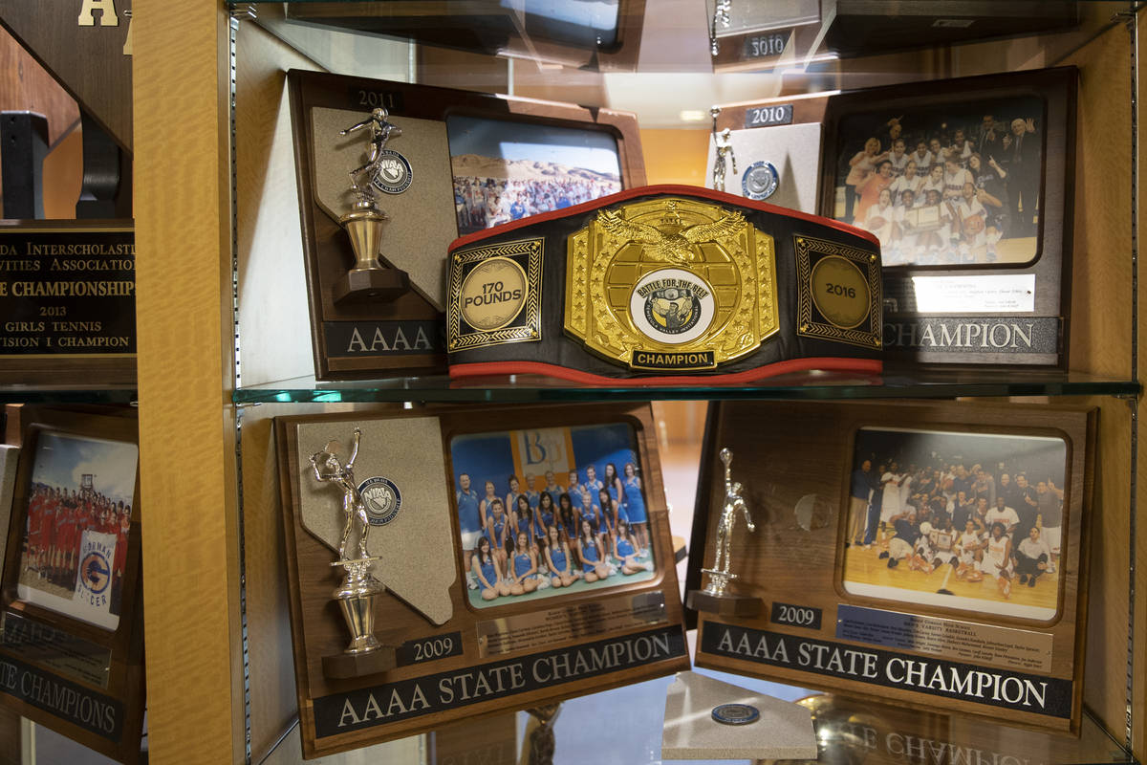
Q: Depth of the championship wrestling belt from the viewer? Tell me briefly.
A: 1.25 meters.
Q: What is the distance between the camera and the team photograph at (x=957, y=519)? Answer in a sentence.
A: The depth is 1.34 meters.
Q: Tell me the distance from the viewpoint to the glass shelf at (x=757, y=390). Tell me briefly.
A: Roughly 1.23 meters.
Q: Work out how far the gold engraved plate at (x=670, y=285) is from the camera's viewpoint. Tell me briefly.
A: 1.25 meters, roughly.
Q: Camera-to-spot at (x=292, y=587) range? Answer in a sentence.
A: It's about 1.27 meters away.
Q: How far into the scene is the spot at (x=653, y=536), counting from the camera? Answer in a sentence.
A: The spot at (x=653, y=536) sits about 1.44 meters away.
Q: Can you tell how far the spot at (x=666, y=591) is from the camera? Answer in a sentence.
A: The spot at (x=666, y=591) sits about 1.42 meters away.
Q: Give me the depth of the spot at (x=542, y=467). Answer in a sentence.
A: The depth is 1.42 meters.
